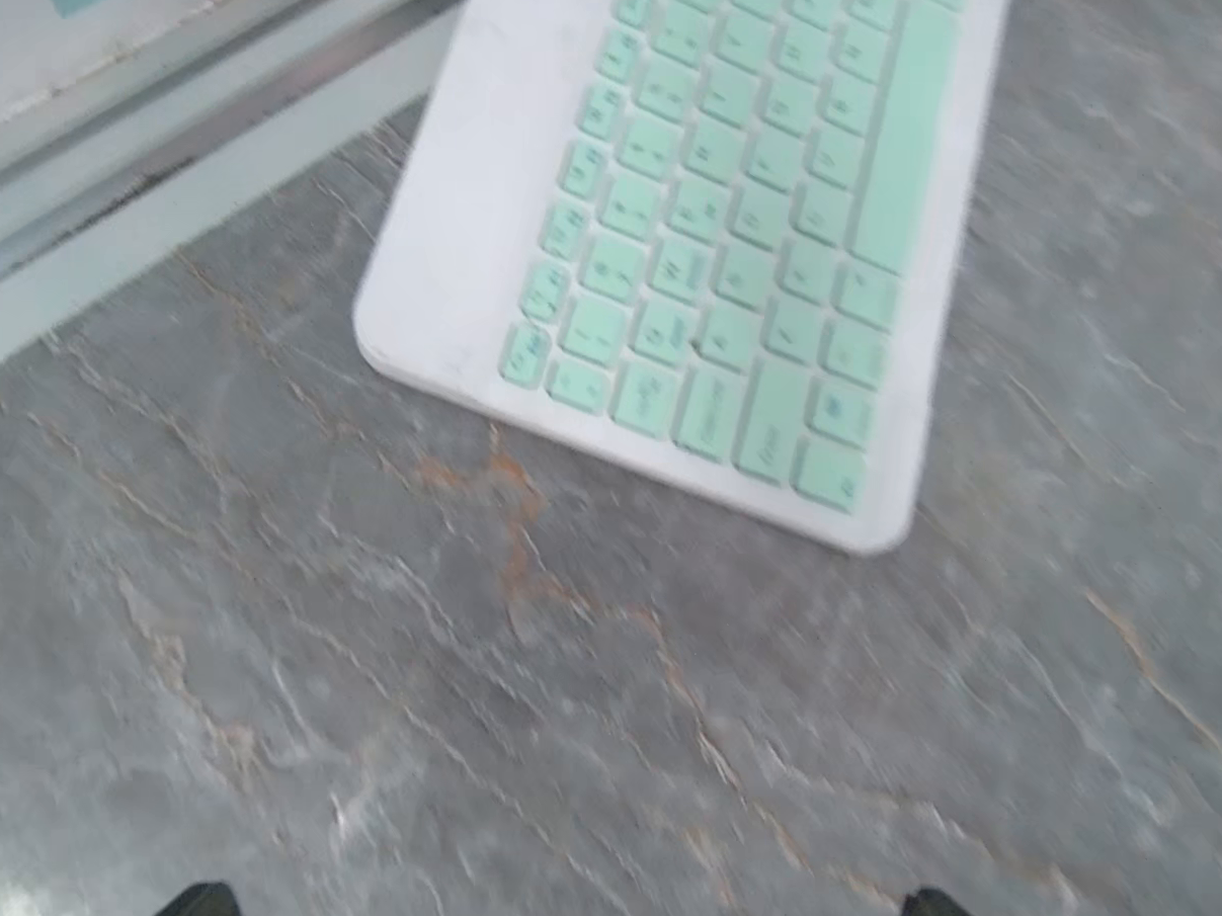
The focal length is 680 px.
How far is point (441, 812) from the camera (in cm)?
17.1
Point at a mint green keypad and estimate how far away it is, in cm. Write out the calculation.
Location: (706, 319)
Edges: (571, 127), (917, 236)
Size in pixels = √((917 - 571)² + (236 - 127)²) = 363 px
Physical size ≈ 10.8 cm
Depth = focal length · physical size / size in pixels = 680 · 10.8 / 363 = 20.2 cm
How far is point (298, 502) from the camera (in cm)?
17.5
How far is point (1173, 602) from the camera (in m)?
0.212
